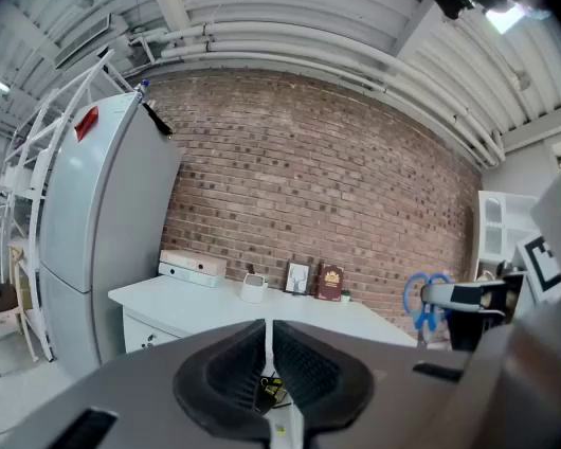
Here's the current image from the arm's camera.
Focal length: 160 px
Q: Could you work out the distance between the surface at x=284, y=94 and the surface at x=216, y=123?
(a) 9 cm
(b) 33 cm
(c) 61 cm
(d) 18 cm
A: c
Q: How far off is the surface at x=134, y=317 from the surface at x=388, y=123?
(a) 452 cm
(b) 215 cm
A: b
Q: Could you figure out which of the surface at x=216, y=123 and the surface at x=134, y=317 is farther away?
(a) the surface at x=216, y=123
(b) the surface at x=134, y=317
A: a
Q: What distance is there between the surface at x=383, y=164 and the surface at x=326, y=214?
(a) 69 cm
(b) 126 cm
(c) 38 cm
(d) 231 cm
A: a
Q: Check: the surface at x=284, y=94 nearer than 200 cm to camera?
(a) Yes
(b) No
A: a
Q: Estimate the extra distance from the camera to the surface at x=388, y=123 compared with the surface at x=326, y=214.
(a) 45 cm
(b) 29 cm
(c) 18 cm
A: c
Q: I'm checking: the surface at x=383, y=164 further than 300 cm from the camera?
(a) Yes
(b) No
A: b
